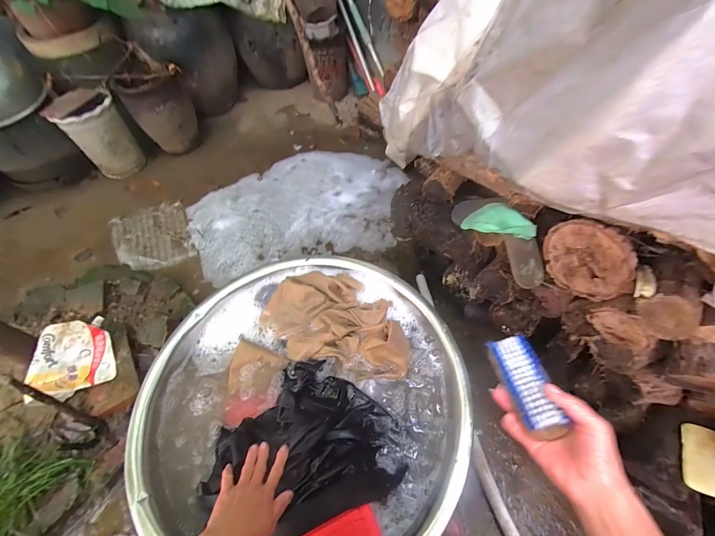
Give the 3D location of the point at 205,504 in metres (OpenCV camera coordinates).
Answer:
(-0.248, 0.386, 0.508)

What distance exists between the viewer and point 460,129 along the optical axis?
0.54m

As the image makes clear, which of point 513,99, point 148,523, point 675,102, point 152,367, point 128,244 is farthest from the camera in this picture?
point 128,244

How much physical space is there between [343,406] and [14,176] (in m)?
1.86

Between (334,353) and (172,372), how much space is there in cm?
35.7

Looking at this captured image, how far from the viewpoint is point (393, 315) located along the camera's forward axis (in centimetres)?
73.0

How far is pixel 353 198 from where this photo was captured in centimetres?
118.8

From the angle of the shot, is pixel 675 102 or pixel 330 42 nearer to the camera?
pixel 675 102

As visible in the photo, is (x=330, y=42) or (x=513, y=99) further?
(x=330, y=42)

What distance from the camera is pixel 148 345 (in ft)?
2.72

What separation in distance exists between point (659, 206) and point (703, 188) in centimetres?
3.0

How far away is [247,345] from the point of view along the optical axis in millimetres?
709

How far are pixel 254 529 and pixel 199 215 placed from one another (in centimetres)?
109.7

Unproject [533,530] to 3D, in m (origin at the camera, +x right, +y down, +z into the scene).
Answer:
(0.340, 0.508, 0.600)

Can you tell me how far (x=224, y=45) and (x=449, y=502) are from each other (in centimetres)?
178.5

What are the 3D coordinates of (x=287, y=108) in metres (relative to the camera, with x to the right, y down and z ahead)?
(-0.361, -0.819, 1.593)

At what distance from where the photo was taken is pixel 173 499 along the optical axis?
53.7 cm

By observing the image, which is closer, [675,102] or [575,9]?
[675,102]

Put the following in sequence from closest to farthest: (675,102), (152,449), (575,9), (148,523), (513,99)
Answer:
1. (675,102)
2. (575,9)
3. (513,99)
4. (148,523)
5. (152,449)

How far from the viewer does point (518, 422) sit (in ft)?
1.29

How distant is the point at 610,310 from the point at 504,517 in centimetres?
43.7

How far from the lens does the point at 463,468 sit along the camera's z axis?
1.707 ft

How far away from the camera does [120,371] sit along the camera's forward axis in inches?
30.98
